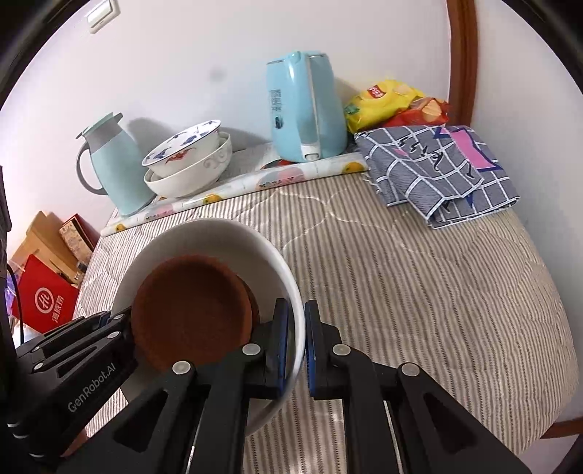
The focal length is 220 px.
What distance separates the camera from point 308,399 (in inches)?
7.08

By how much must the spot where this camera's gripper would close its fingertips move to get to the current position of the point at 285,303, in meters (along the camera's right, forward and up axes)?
(-0.006, -0.027, 0.011)

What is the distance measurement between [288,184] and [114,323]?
0.332 metres

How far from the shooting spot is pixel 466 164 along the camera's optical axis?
0.905ft

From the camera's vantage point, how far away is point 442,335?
19.0 centimetres

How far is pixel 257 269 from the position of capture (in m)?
0.126

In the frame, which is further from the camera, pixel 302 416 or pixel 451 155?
pixel 451 155

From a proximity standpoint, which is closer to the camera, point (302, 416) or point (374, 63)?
point (302, 416)

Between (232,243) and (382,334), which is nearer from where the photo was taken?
(232,243)

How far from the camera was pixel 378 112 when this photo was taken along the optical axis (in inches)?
14.08

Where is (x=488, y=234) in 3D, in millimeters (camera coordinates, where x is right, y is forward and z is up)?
(292, 246, 20)

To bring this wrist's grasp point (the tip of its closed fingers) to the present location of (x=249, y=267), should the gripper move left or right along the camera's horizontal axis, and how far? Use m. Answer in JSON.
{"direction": "left", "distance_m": 0.028}

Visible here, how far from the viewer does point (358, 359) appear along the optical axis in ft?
0.234

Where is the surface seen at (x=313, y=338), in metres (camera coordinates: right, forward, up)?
(0.007, 0.083, -0.036)

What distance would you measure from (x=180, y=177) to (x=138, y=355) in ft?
1.037

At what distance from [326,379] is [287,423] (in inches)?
6.28

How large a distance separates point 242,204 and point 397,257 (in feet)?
0.833

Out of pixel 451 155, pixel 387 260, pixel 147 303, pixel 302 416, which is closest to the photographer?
pixel 147 303

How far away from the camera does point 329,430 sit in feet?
0.517

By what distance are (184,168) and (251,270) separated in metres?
0.310

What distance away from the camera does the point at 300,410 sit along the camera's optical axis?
174mm

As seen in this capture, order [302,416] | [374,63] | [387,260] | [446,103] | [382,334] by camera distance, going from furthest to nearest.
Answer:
[374,63] → [446,103] → [387,260] → [382,334] → [302,416]

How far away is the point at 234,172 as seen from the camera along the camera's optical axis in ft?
1.420

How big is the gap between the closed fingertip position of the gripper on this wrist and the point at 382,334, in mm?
127

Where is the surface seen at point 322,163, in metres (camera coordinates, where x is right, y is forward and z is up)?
(0.043, 0.348, 0.139)

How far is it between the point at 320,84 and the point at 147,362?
39.8cm

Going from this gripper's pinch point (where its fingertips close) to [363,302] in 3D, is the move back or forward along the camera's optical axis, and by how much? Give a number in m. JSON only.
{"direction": "forward", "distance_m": 0.103}
